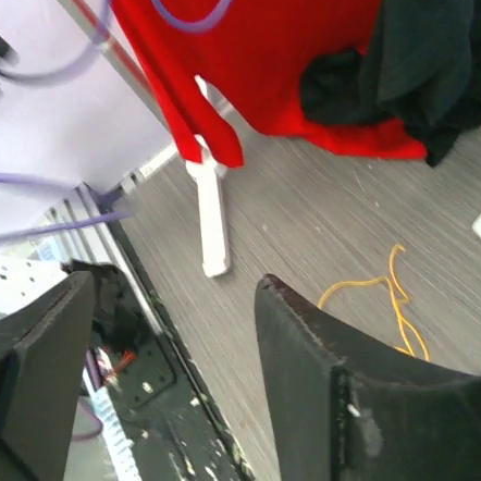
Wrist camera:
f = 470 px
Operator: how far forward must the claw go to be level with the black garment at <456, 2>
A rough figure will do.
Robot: Roughly 22 cm.
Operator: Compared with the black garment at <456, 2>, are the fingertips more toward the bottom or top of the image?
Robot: Bottom.
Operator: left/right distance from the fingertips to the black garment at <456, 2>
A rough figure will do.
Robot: 18 cm right.
